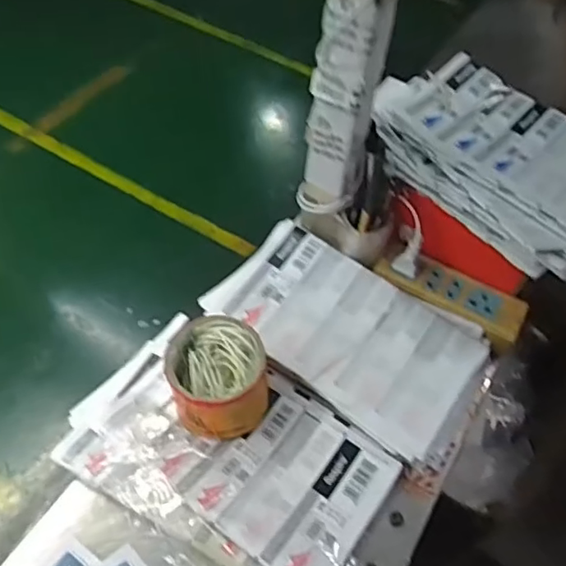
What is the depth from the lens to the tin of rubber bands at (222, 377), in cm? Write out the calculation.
Edges: (216, 314), (216, 440)
Physical size across the view ≈ 10.8 cm
Size in pixels = 440 - 314 = 126 px
Focal length ≈ 570 px
Distance from the camera = focal length × physical size / size in pixels = 570 × 10.8 / 126 = 48.9 cm
